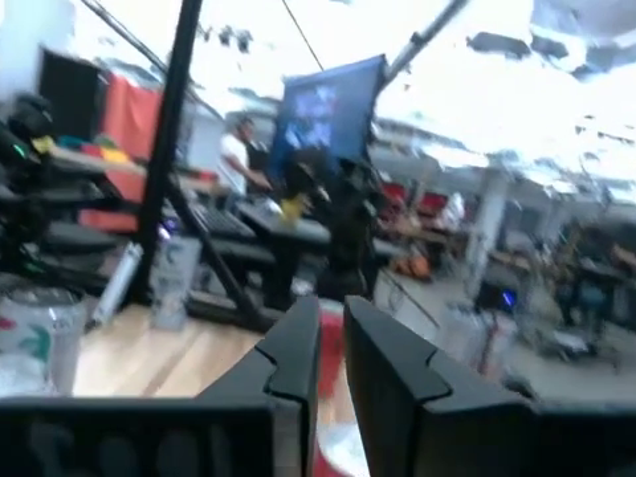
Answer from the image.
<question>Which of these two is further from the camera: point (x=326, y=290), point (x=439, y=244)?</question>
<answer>Point (x=439, y=244).</answer>
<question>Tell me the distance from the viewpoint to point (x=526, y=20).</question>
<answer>428 cm.</answer>
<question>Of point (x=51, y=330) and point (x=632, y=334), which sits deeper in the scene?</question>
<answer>Point (x=632, y=334).</answer>
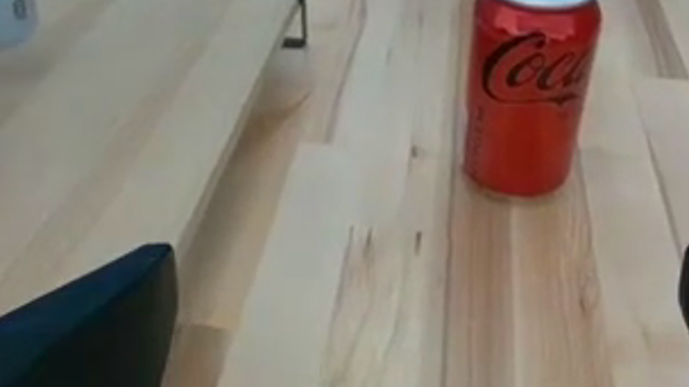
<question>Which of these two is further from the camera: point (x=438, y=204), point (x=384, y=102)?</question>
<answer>Point (x=384, y=102).</answer>
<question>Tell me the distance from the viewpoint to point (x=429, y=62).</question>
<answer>54 cm.</answer>
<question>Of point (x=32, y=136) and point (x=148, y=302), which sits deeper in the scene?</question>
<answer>Point (x=32, y=136).</answer>
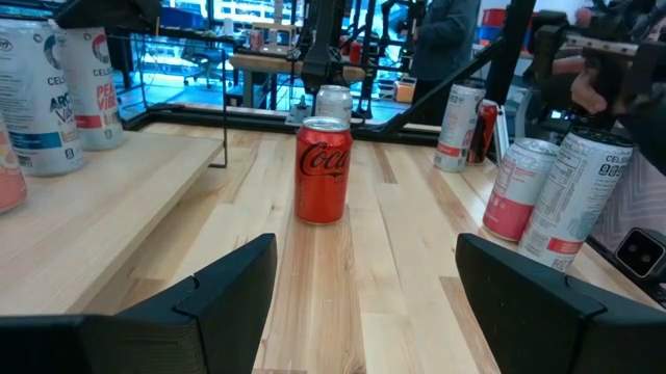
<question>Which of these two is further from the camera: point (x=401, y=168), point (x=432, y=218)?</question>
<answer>Point (x=401, y=168).</answer>
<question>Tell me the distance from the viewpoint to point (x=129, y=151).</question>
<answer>45 cm.</answer>
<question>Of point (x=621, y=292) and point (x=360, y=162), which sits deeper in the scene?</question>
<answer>Point (x=360, y=162).</answer>
